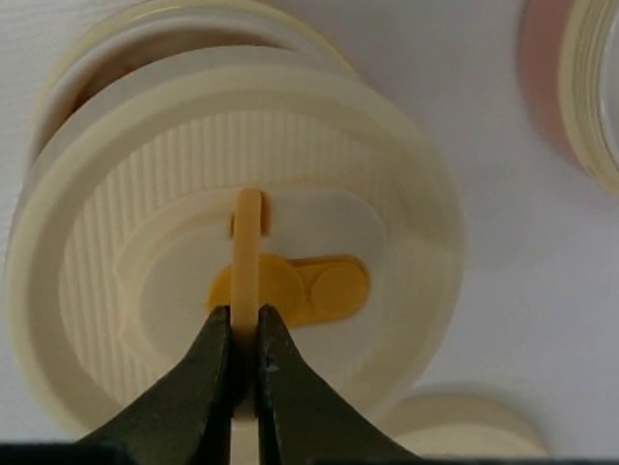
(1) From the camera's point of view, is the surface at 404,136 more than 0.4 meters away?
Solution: no
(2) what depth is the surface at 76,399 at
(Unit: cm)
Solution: 16.0
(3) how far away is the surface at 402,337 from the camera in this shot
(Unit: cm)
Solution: 17.2
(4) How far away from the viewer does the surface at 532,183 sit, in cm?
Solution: 26.5
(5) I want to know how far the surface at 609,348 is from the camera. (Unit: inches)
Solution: 12.0
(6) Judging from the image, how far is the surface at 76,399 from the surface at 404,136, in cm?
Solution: 10.3
